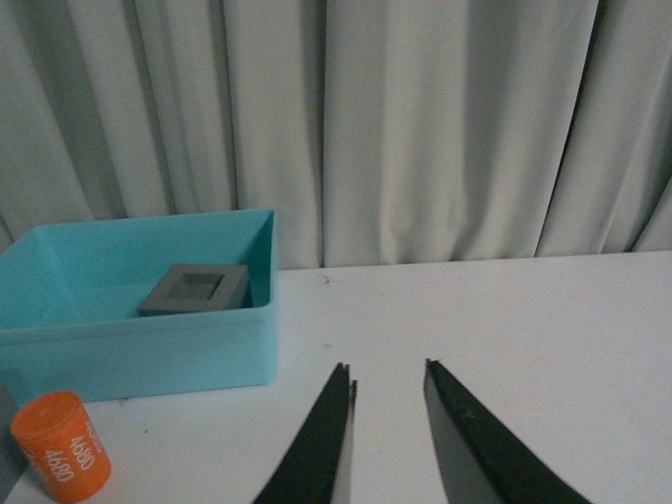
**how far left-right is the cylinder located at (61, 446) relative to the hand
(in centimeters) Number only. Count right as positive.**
-20.5

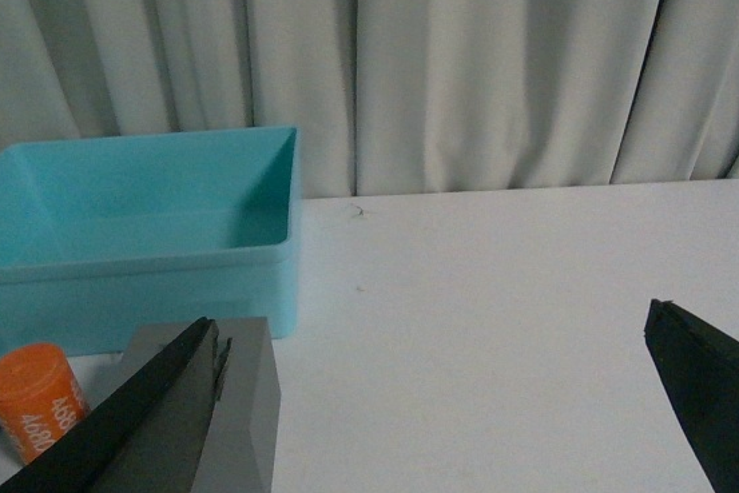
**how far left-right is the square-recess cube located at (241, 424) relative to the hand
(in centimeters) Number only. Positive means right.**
-7.8

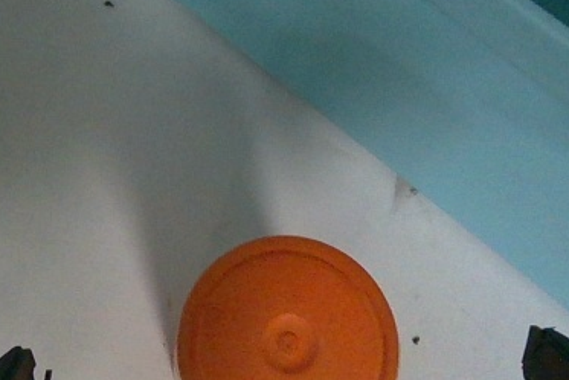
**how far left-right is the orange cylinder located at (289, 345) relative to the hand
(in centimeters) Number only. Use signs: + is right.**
0.9

